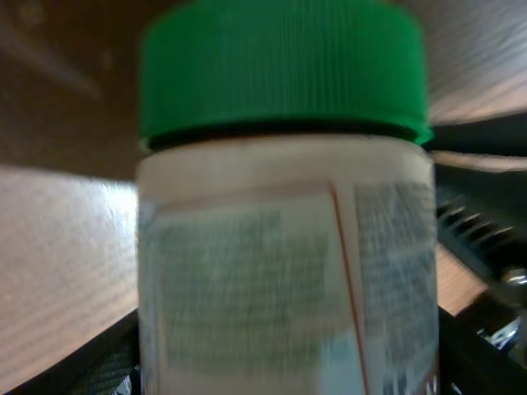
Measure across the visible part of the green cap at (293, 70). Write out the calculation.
Physical span ≈ 5.6 cm
Edge pixels: (141, 69), (424, 72)
Span in the image = √((424 − 141)² + (72 − 69)²) = 283 px
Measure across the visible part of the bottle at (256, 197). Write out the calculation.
Physical span ≈ 5.6 cm
Edge pixels: (139, 197), (433, 197)
Span in the image = 433 − 139 = 294 px
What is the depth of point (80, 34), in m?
0.089
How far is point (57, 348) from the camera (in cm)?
14.2
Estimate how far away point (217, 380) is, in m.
0.057
